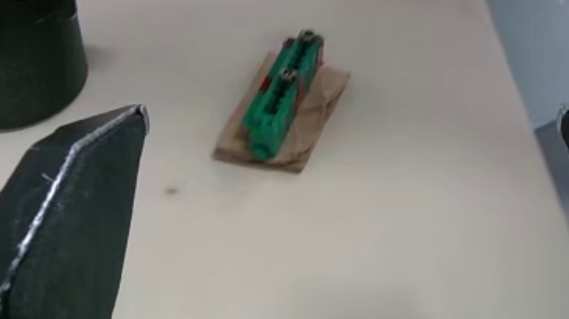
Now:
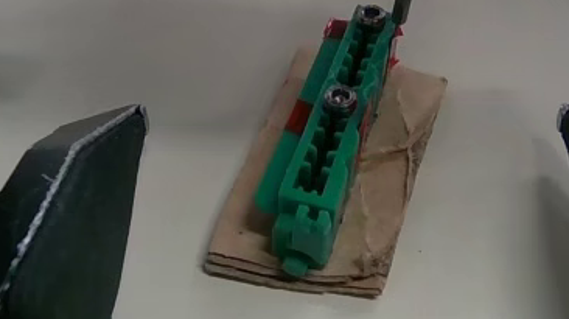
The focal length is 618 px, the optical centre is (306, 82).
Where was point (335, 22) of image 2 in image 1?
[288, 39]
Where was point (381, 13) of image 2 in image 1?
[314, 34]
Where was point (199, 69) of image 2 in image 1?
[212, 61]
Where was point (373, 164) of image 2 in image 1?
[304, 113]
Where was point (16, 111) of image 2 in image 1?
[108, 77]
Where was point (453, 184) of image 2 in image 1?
[346, 126]
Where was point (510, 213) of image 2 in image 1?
[373, 141]
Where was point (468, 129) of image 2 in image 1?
[359, 100]
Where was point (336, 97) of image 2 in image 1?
[285, 73]
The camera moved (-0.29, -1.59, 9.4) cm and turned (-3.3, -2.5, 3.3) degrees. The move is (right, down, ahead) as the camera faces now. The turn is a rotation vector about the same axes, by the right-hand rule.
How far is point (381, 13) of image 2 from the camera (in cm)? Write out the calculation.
Match in image 1: (314, 34)
Lens distortion: small
Corrected for the turn = (314, 34) rotated by (3.3, 2.5, -3.3) degrees = (337, -3)
Shift in x = 337 − 381 = -44 px
Pixels from centre = 337 − 306 = 31 px
Depth = (focal length × move right − pixels from centre × move ahead) / shift = (618 × (-0.29) − 31 × 9.4) / (-44) = (-179.22 − 291.4) / (-44) = -470.62 / (-44) = 10.7 cm
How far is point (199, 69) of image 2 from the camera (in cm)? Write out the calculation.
Match in image 1: (212, 61)
Lens distortion: small
Corrected for the turn = (212, 61) rotated by (3.3, 2.5, -3.3) degrees = (237, 30)
Shift in y = 30 − 69 = -39 px
Pixels from centre = 30 − 82 = -52 px
Depth = (focal length × move down − pixels from centre × move ahead) / shift = (618 × (-1.59) − (-52) × 9.4) / (-39) = (-982.62 − (-488.8)) / (-39) = -493.82 / (-39) = 12.7 cm
